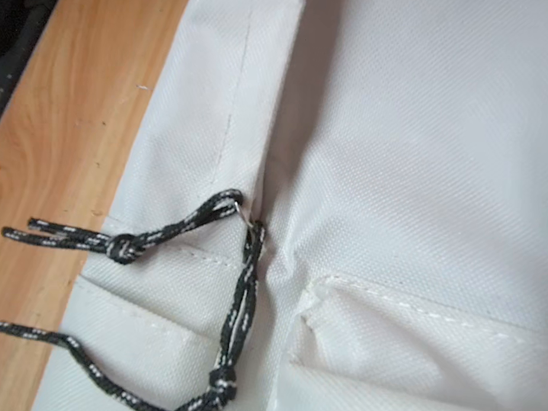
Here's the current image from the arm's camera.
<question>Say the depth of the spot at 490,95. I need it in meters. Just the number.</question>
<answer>0.130</answer>
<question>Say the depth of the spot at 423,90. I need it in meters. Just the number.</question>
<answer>0.136</answer>
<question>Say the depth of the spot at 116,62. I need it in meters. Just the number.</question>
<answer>0.207</answer>
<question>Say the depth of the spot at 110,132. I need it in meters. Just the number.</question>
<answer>0.192</answer>
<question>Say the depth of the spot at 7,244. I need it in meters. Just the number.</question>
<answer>0.176</answer>
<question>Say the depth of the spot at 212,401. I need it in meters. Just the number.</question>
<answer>0.117</answer>
